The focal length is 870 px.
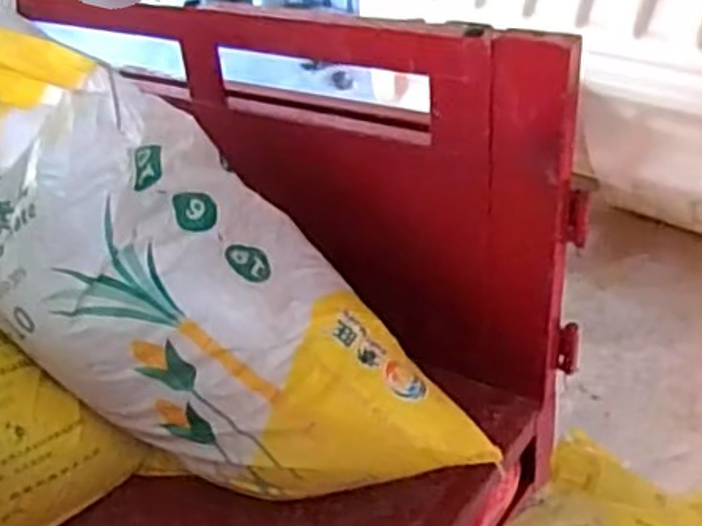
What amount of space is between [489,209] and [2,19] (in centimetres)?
104.8

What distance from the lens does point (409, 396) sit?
3.661 feet

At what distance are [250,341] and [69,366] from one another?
241 millimetres

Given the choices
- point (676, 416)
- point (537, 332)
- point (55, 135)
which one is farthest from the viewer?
point (676, 416)

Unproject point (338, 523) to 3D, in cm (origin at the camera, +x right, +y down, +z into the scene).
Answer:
(-1.8, 35.8, 117.9)

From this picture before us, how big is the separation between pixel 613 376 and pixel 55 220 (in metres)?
1.78

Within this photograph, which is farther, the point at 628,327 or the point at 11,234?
the point at 628,327

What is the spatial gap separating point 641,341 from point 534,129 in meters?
1.56

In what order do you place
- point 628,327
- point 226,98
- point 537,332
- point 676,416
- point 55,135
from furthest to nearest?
point 628,327, point 676,416, point 226,98, point 537,332, point 55,135

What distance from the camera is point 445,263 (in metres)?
1.29

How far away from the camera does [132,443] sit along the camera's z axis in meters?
1.22

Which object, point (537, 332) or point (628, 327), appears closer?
point (537, 332)

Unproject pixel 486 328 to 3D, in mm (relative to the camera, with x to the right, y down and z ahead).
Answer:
(196, 99, 1305)

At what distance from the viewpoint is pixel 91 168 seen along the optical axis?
1.03 metres

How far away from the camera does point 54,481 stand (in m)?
1.11

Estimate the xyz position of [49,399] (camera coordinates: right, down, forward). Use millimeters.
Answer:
(-402, 182, 1122)

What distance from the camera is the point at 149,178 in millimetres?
1094

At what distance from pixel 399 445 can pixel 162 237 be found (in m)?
0.40

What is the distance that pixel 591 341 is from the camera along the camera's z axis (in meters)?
2.56

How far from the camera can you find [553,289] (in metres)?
1.24

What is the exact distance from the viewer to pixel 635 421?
2.26 metres

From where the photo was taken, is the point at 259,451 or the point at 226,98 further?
the point at 226,98

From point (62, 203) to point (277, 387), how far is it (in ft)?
1.14
